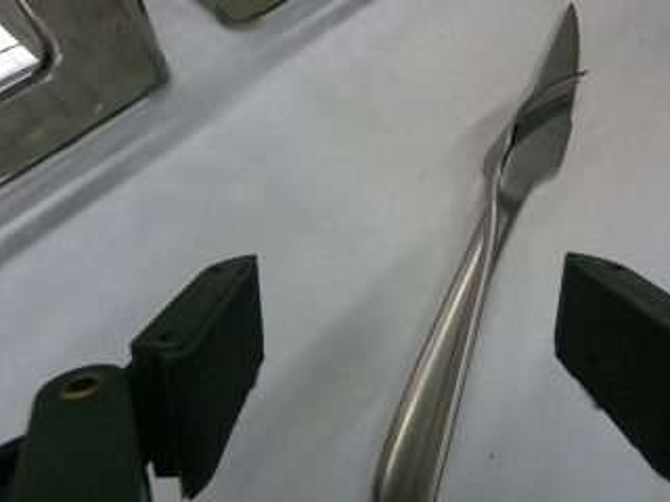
In the depth comparison of the knife blade near 553,116 and the handles near 451,356, the closer one is the handles.
As the crow flies, the handles near 451,356 to the knife blade near 553,116 is one hundred ten millimetres.
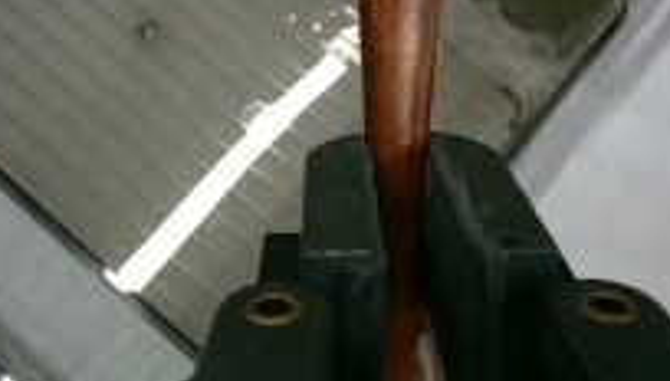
In the depth comparison of the spot at 152,198 and the spot at 632,57, the closer one is the spot at 152,198.
As the crow flies, the spot at 241,139 to the spot at 152,198 is thirty-seven millimetres.
